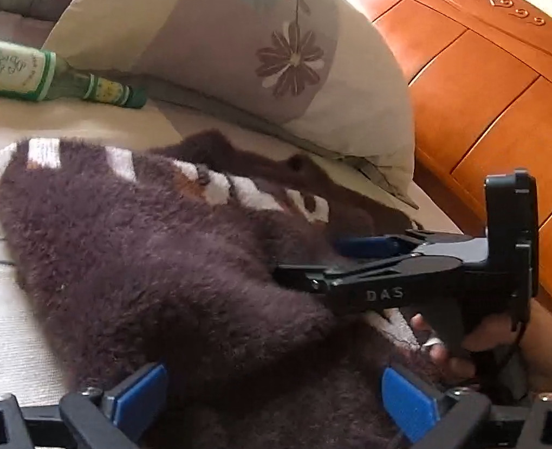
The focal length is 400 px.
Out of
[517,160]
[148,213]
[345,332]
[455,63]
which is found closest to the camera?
[148,213]

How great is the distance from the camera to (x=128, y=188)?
221mm

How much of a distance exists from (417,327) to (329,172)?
30.5 centimetres

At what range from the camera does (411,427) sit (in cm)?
10.4

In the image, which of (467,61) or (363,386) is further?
(467,61)

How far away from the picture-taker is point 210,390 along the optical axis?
158 mm

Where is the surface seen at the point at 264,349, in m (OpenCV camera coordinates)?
(-0.005, 0.056, 0.177)

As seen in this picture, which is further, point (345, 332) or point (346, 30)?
point (346, 30)

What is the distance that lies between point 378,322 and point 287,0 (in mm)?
410

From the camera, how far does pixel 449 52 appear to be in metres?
0.980

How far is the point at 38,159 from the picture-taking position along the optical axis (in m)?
0.200

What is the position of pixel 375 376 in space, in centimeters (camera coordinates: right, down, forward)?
(6.5, 9.6, 24.2)

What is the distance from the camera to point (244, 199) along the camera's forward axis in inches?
11.87

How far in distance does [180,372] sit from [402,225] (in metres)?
0.413

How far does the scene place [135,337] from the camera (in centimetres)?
14.6

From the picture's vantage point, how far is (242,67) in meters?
0.458

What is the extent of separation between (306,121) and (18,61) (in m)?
0.379

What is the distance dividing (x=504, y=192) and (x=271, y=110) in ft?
1.185

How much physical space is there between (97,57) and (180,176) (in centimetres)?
20.8

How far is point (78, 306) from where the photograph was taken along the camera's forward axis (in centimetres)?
15.0

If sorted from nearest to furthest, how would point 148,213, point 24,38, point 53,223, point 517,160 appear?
point 53,223, point 148,213, point 24,38, point 517,160

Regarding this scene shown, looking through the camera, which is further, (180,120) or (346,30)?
(346,30)

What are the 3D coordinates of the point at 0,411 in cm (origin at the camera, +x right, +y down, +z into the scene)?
(-6.7, 4.3, 7.3)
